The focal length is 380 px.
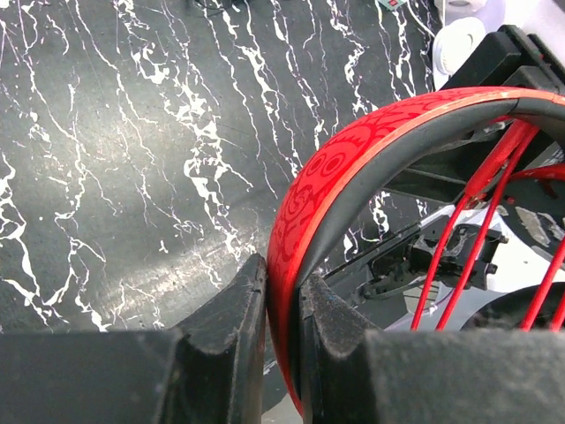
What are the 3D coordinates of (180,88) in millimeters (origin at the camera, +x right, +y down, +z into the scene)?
(-120, -145, 452)

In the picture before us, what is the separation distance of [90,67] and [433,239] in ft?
1.669

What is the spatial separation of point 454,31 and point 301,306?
689mm

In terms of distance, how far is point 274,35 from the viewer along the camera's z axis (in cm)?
51.6

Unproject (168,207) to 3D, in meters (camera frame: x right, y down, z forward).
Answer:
(-0.132, -0.006, 0.444)

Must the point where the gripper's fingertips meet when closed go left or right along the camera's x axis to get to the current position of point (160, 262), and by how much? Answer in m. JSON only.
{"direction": "left", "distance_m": 0.139}

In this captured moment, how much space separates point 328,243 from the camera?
0.110 meters

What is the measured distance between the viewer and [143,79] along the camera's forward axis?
0.432 m

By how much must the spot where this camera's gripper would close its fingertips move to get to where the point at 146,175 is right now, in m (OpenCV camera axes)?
(-0.152, -0.060, 0.284)

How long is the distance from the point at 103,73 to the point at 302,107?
253 mm

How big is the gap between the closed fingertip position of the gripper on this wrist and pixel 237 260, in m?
0.344

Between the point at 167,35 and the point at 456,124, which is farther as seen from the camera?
the point at 167,35

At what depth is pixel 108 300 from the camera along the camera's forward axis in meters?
0.411

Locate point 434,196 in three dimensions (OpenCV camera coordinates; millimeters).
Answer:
(109, -11, 272)

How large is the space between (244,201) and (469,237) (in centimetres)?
30.9

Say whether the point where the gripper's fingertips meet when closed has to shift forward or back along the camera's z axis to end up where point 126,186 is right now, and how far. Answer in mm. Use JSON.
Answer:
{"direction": "forward", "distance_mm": 273}

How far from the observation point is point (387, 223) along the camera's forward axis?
2.012ft

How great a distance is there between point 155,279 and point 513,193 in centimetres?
37.2

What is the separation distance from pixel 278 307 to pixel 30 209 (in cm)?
36.6

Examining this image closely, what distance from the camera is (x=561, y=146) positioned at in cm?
14.2

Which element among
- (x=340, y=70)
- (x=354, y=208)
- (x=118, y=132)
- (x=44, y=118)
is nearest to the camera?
(x=354, y=208)

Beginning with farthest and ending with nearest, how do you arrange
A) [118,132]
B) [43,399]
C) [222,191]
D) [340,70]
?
[340,70] → [222,191] → [118,132] → [43,399]

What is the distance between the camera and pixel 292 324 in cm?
10.9

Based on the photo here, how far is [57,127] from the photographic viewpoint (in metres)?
0.390

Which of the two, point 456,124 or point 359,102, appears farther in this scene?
point 359,102

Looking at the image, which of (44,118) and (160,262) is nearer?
(44,118)

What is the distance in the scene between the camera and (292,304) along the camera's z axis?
0.355ft
